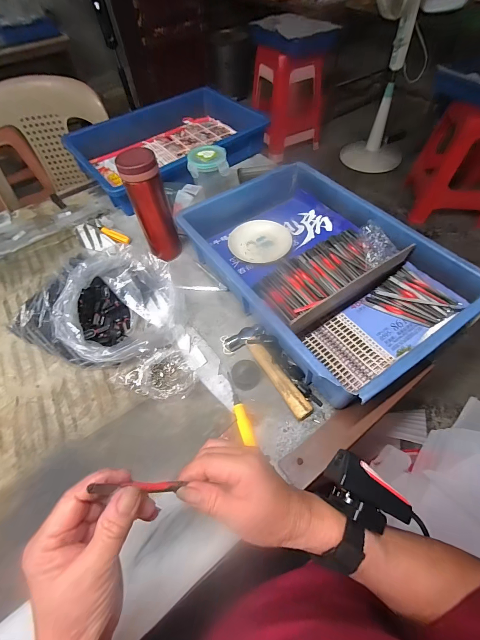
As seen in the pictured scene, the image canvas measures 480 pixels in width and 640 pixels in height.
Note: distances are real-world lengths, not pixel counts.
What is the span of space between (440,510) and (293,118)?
201.5cm

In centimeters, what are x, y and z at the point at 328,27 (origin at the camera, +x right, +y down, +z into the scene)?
(47.0, -154.6, 157.3)

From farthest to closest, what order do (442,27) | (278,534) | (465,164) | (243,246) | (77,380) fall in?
(465,164) > (442,27) > (243,246) > (77,380) > (278,534)

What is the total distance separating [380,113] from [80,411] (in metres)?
2.128

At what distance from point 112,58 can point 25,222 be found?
1.916 meters

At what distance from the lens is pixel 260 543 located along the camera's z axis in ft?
0.764

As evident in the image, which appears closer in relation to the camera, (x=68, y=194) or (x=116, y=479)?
(x=116, y=479)

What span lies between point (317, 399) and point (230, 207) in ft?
1.309

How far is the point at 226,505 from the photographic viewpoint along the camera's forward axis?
23.4 cm

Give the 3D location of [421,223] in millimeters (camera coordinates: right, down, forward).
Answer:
(983, -523, 1611)

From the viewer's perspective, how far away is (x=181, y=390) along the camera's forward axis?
0.420m

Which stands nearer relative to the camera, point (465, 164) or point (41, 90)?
point (41, 90)

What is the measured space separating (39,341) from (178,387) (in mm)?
230

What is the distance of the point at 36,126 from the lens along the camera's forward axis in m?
0.833

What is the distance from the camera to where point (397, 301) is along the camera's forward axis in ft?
1.575

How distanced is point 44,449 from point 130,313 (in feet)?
0.715

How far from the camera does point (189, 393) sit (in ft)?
1.366

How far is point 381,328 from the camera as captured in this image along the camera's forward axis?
0.461m

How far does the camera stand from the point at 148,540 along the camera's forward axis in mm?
319

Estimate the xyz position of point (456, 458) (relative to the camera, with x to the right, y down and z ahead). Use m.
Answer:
(0.546, 0.349, 0.749)

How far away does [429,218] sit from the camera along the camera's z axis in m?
1.587

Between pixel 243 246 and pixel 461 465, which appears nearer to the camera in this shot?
pixel 243 246

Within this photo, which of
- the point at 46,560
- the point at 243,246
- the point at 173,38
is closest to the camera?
the point at 46,560
